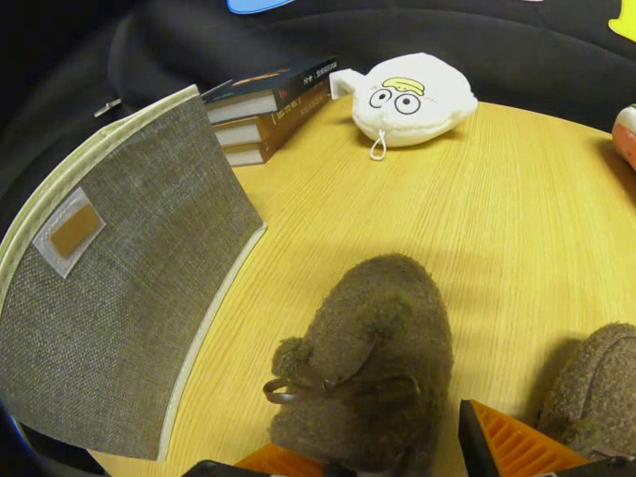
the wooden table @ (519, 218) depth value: 24.1 cm
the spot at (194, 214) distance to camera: 21.7 cm
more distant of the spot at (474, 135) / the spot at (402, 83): the spot at (474, 135)
